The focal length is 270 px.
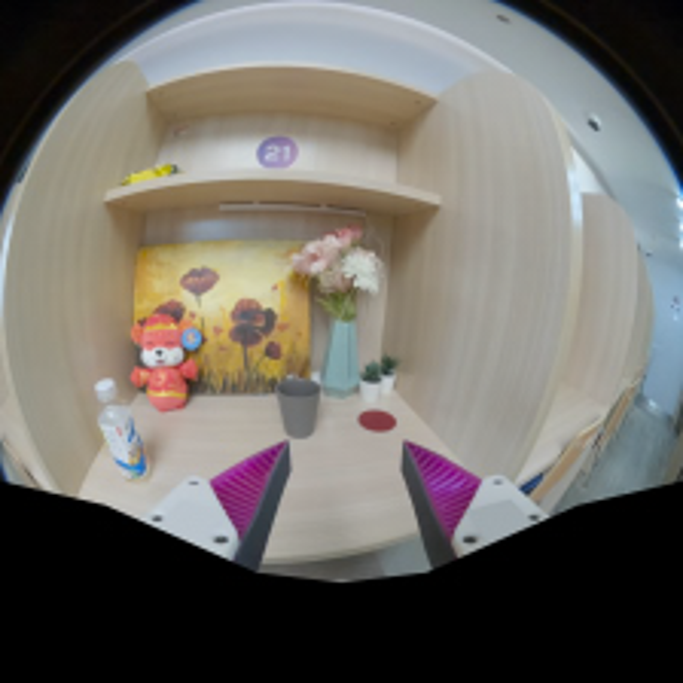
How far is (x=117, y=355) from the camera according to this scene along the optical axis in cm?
47.2

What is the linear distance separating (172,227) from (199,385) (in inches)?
17.63

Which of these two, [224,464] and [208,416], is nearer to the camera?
[224,464]

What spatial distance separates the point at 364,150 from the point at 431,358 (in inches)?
24.55

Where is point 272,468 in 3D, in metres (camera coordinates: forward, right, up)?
(0.118, -0.034, -0.063)

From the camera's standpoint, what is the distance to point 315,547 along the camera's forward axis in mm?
274

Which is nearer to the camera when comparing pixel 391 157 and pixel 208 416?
pixel 208 416

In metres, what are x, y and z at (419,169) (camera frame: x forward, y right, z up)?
(0.563, 0.199, 0.442)

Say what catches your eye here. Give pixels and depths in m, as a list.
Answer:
- shelf [269,190]: 0.490 m
- orange plush toy [163,361]: 0.495 m
- small red coaster [379,422]: 0.590 m
- wooden desk [330,489]: 0.388 m
- dark grey cup [300,400]: 0.474 m
- small potted plant [373,385]: 0.656 m

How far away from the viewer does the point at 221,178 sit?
38.2cm

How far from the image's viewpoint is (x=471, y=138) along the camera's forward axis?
354 mm

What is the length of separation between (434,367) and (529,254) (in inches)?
13.00

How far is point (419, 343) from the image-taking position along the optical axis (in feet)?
2.060

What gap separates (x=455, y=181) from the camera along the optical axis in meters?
0.437

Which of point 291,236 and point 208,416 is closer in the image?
point 208,416

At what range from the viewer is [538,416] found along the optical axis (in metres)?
0.295

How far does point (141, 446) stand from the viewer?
0.325 meters

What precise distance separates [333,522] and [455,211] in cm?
59.1
